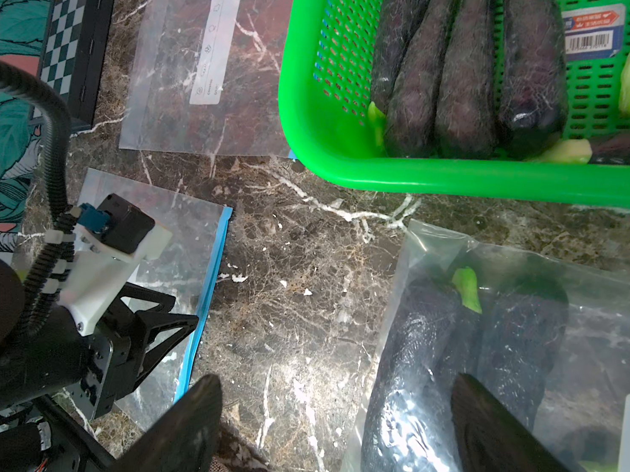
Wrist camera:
What is the remaining forward travel for the fingers to reach the eggplant at (533, 108) in cm? A rough figure will do.
About 12 centimeters.
Which direction and how far sideways to align the fingertips with the eggplant at (533, 108) in cm? A rough figure will do.
Just about 12 centimeters right.
Tell me the up/down offset of the eggplant at (533, 108) relative to the end effector's line of sight in the wrist image. Measure in cm. A rough figure will do.
About 7 centimeters up.
